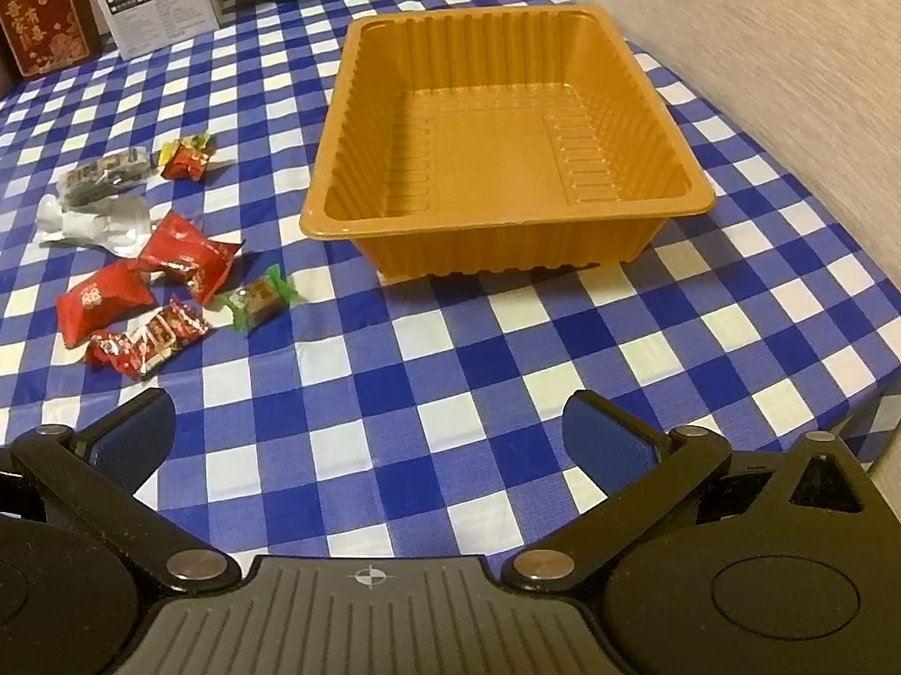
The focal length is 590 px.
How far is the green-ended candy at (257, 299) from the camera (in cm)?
34.2
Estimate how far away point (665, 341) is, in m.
0.284
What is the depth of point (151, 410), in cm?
11.1
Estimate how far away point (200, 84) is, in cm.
58.0
